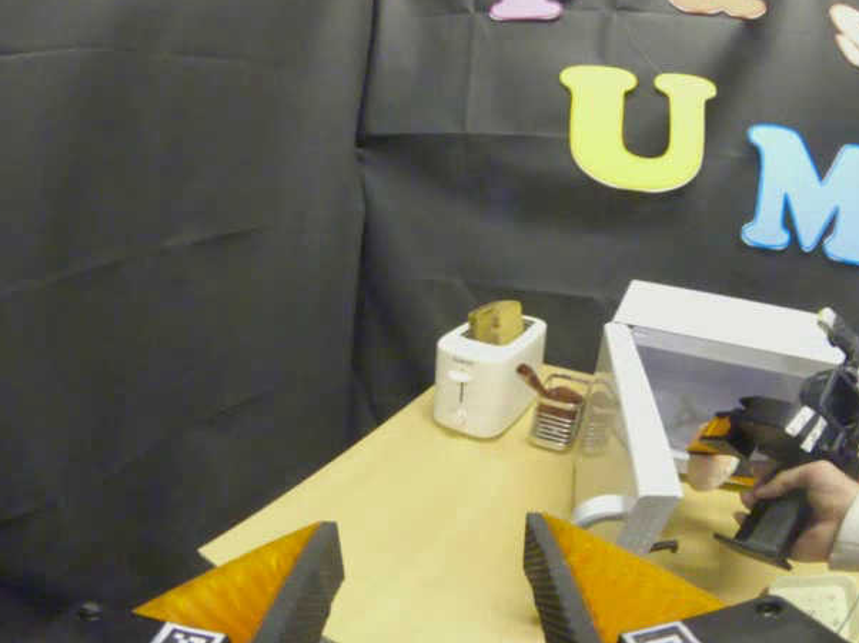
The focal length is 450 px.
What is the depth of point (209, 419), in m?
0.81
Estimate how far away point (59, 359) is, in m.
0.52
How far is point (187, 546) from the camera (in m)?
0.77
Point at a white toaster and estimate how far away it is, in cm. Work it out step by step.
Position in the image: (481, 394)
Edge pixels: (435, 371), (522, 377)
Size in the image = sqrt((522 - 435)^2 + (377 - 371)^2) = 87 px
True size: about 14.1 cm
Depth = focal length * true size / size in the image = 450 * 14.1 / 87 = 72.9 cm
